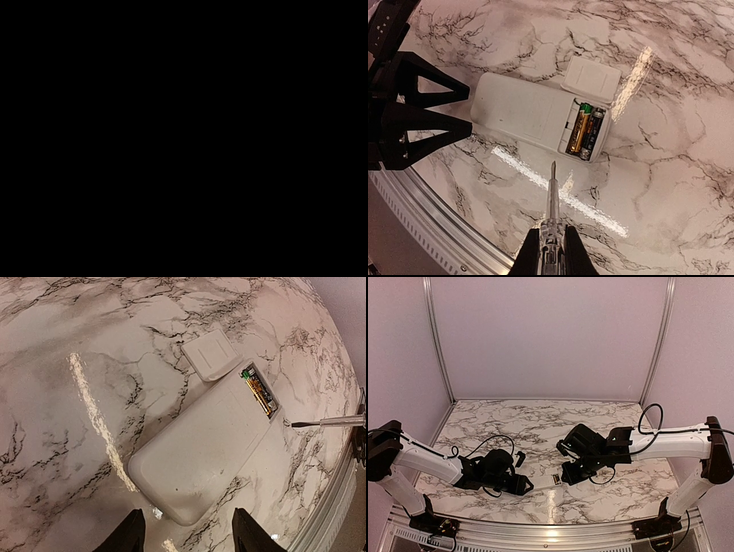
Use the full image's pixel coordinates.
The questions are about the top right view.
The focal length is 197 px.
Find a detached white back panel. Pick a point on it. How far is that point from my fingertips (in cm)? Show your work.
Where the fingertips would meet: pixel (551, 234), depth ≈ 9.4 cm
Detached white back panel: pixel (592, 80), depth ≈ 17.1 cm
Forward = object depth − fingertip depth = 17.1 − 9.4 = 7.7 cm
Right of the fingertips ≈ 3.9 cm
Down from the fingertips ≈ -10.1 cm
Straight-line distance = √(forward² + right² + down²) = √(7.7² + 3.9² + (-10.1)²) = 13.3 cm
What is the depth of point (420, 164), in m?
0.240
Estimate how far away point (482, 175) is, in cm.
20.9
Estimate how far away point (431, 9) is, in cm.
23.1
